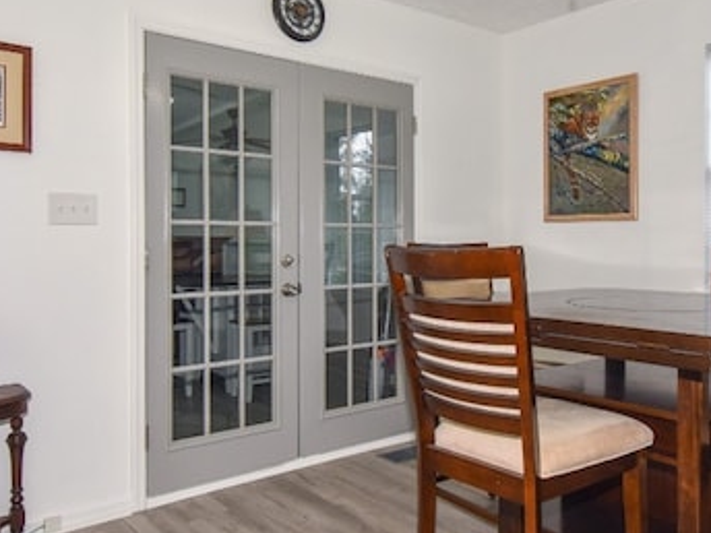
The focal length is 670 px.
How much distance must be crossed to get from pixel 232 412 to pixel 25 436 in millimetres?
955

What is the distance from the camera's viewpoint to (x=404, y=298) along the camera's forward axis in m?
1.73

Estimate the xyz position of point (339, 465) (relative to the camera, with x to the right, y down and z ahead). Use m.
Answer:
(-0.07, 1.03, 3.54)

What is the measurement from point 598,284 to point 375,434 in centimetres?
156

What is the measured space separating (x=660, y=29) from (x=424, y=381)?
271 cm

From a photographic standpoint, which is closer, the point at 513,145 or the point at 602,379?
the point at 602,379

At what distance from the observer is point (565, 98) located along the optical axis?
395cm

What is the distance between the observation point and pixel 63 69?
2.83 m

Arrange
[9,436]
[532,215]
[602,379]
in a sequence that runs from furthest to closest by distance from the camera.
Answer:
1. [532,215]
2. [9,436]
3. [602,379]

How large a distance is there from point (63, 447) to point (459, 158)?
2.64 m

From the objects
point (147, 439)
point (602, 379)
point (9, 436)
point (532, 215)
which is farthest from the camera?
point (532, 215)

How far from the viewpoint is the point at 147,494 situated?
3.08m

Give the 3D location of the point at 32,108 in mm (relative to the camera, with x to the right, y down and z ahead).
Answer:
(-1257, -624, 2767)

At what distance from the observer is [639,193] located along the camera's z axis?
357 centimetres

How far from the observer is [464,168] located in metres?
4.17

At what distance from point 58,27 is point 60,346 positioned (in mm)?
1281

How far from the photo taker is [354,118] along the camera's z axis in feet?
12.2

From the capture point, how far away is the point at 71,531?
9.35 feet

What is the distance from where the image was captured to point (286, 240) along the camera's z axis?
3.48m

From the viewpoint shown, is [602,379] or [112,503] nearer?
[602,379]

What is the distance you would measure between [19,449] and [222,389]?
3.07 ft

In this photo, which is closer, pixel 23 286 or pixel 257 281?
pixel 23 286

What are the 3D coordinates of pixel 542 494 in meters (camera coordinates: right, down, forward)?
(0.44, 0.53, 1.56)
